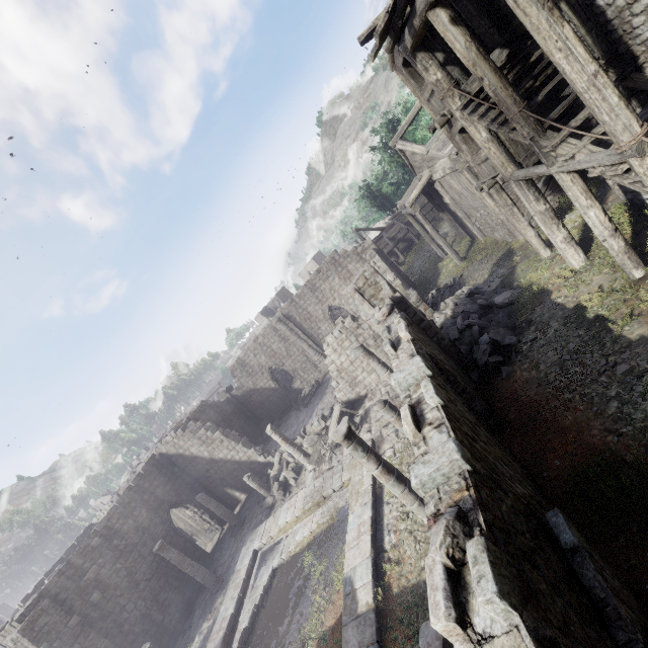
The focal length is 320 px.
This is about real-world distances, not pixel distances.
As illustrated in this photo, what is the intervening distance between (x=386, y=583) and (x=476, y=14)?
16112 millimetres

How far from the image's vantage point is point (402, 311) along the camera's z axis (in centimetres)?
1133

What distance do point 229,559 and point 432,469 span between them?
19.3m

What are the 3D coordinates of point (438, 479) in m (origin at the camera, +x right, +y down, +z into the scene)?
(1.48, 2.00, 4.18)

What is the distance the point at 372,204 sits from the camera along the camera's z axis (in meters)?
50.5

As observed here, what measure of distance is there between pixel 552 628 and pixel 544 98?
12359 millimetres

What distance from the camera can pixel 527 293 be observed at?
11977mm

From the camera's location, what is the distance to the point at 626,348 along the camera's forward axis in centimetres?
779

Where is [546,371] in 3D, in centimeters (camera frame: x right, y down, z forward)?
(646, 137, 941)

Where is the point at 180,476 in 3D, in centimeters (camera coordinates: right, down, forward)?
(-1004, 1068, 2270)

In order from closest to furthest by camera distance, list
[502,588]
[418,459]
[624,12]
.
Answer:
1. [502,588]
2. [418,459]
3. [624,12]

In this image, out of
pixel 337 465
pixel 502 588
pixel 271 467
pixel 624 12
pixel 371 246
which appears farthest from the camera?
pixel 371 246

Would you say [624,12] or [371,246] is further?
[371,246]

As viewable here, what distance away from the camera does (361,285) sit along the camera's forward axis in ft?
40.7

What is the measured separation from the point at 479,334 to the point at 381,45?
9993mm

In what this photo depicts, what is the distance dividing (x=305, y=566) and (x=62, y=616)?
11.3m

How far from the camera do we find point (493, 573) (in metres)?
2.79

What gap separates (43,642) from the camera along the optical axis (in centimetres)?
1327

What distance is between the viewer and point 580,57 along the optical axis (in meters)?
5.52

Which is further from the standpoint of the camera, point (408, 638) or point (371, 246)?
point (371, 246)

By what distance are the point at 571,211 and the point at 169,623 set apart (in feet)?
91.8

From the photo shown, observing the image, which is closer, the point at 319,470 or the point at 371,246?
the point at 319,470

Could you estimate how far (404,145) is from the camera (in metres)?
18.9
